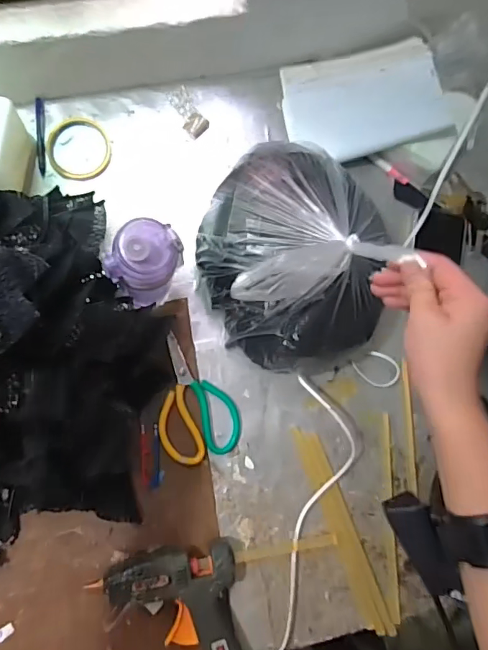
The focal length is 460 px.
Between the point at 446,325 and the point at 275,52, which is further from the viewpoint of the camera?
the point at 275,52

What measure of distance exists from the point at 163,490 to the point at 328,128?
22.38 inches

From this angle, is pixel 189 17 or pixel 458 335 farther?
pixel 189 17

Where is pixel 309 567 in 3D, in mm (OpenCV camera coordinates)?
(81, 318, 644)

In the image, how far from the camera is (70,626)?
0.57m

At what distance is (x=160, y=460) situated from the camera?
61.2 cm

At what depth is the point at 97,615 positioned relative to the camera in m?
0.58

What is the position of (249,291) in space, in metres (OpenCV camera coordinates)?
(0.003, -0.034, 0.455)

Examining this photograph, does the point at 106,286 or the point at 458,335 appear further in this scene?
the point at 106,286

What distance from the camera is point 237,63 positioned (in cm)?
66.5

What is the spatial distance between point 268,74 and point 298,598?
2.429 ft

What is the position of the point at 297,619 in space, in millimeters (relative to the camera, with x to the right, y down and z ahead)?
(64, 380, 634)

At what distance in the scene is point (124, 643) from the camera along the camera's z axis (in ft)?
1.91

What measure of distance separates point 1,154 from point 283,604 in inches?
26.22

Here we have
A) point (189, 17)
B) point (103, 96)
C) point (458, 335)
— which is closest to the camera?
point (458, 335)

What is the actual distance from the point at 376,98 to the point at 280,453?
52.7 cm

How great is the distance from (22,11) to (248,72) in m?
0.32

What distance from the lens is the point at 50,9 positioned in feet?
1.69

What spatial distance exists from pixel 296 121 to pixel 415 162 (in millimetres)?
182

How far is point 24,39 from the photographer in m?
0.51

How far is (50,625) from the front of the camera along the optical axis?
0.57m

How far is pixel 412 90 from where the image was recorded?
0.68 m

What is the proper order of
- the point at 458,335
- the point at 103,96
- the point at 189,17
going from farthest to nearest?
the point at 103,96
the point at 189,17
the point at 458,335
